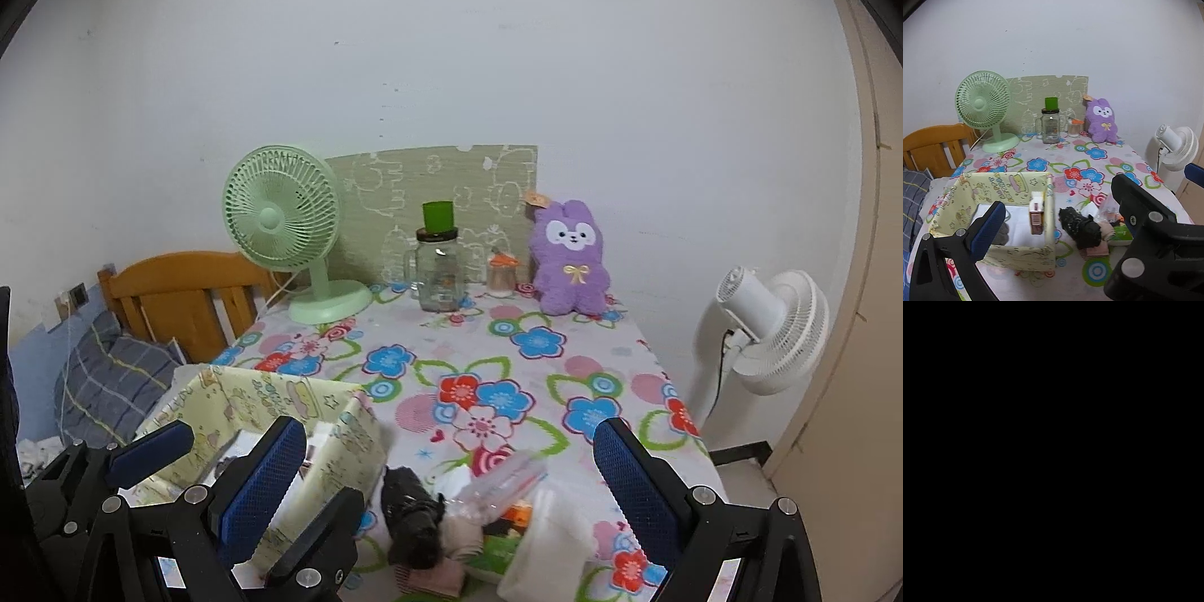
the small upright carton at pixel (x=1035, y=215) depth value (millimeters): 203
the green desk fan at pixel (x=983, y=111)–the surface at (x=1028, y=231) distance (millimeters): 394
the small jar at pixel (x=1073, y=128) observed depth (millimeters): 639
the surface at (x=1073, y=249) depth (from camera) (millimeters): 210
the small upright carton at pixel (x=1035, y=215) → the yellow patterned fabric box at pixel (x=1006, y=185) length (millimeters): 98
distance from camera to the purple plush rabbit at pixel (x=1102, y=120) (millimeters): 581
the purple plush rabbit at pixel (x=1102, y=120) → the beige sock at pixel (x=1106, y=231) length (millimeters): 479
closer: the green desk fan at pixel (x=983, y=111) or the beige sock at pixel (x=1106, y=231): beige sock
